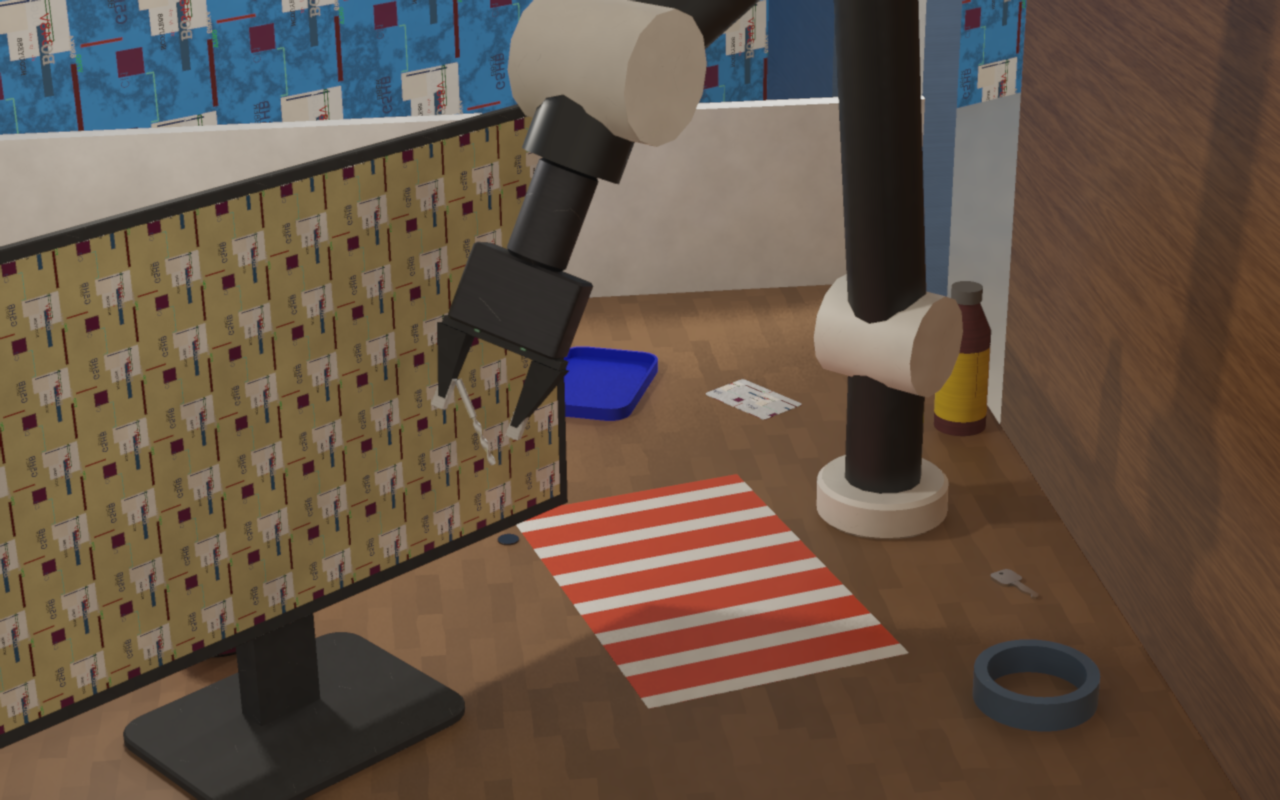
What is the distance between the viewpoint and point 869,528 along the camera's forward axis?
1.950m

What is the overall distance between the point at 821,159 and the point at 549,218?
1.045 metres

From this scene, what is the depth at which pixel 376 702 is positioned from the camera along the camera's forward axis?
1701 millimetres

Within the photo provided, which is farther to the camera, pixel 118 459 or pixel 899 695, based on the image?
pixel 899 695

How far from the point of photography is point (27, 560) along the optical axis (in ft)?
4.816

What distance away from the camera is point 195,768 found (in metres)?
1.620

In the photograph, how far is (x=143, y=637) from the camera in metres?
1.555

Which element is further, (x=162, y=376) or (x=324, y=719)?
(x=324, y=719)

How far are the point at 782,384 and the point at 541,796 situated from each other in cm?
76.3

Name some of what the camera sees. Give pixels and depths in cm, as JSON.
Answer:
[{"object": "key", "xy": [1012, 580], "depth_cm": 188.1}, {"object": "bottle", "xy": [970, 369], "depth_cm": 212.2}]

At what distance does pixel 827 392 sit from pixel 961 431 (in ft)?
0.531

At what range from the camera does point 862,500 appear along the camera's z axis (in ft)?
6.396

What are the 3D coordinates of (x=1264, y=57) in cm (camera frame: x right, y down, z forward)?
(50.4, -27.6, 178.9)

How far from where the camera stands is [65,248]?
1419 millimetres

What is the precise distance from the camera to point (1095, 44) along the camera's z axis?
7.251ft

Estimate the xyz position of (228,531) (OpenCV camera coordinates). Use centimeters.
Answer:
(-29.3, 9.4, 158.1)

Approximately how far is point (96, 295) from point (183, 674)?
1.394 ft

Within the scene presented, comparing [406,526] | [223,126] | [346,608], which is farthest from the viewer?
[223,126]
